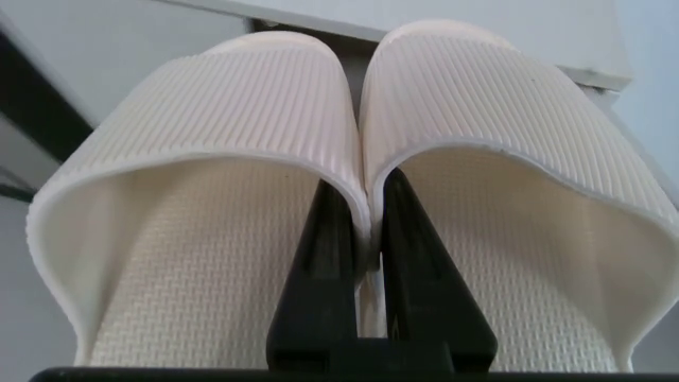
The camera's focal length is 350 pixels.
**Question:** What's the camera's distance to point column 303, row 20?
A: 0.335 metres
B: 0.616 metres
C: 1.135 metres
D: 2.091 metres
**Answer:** A

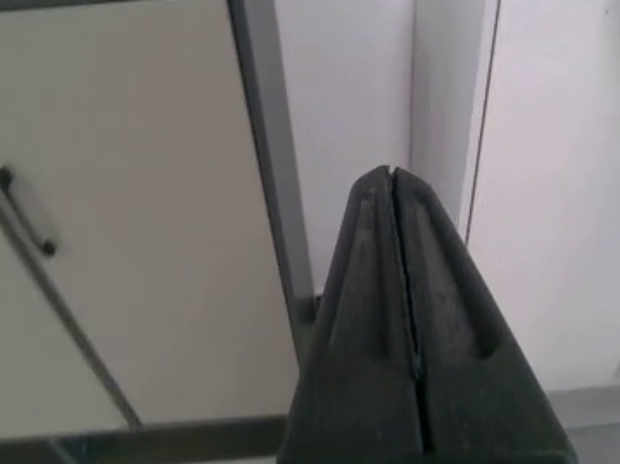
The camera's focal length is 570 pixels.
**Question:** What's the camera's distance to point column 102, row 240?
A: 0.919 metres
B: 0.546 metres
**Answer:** B

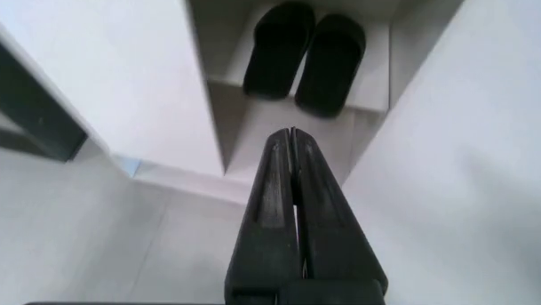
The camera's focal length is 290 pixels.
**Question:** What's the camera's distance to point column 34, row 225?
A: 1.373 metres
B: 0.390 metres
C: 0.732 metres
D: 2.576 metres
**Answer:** C

